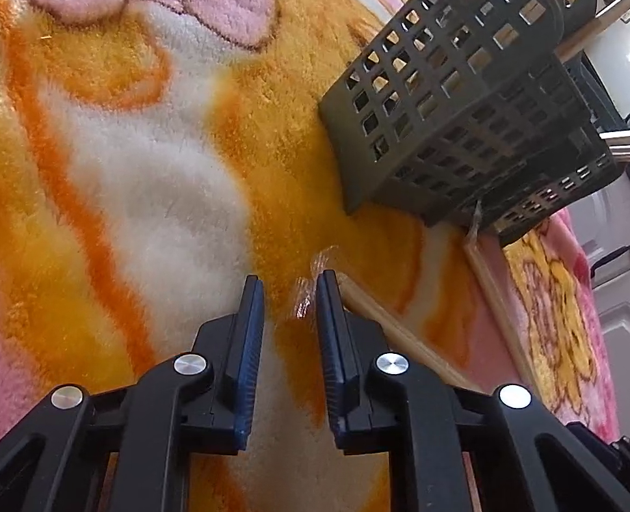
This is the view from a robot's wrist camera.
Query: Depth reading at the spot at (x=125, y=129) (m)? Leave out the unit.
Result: 0.115
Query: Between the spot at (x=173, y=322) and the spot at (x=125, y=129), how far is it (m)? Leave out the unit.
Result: 0.064
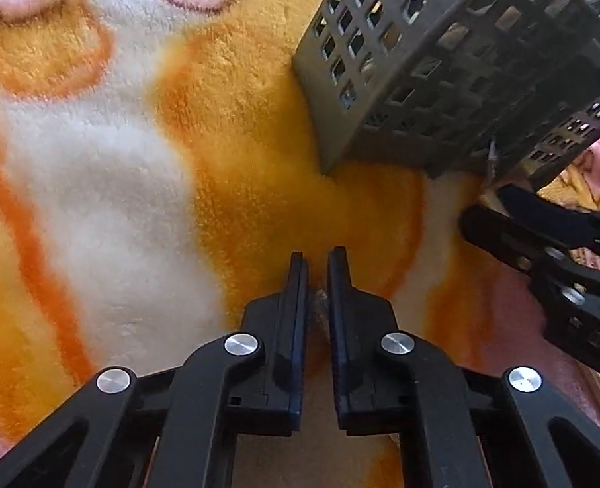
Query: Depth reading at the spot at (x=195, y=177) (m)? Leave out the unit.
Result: 0.127
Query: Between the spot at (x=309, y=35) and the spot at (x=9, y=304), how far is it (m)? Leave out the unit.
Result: 0.157
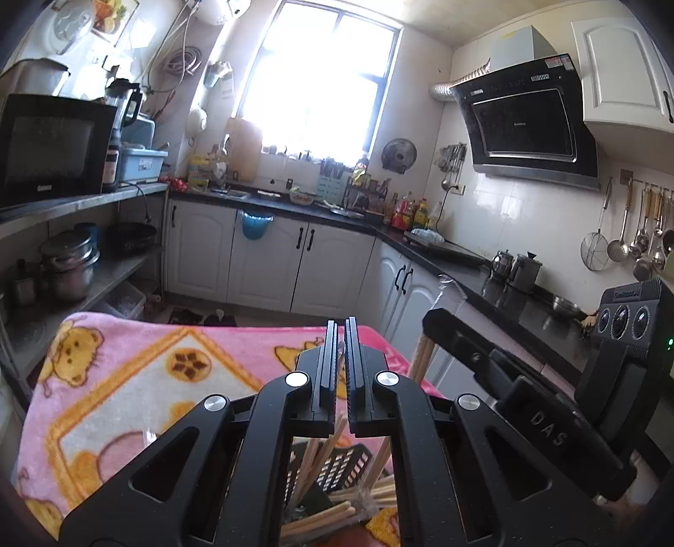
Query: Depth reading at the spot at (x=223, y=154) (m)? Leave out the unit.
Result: 1.403
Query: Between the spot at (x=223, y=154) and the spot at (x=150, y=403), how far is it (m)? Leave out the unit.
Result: 1.508
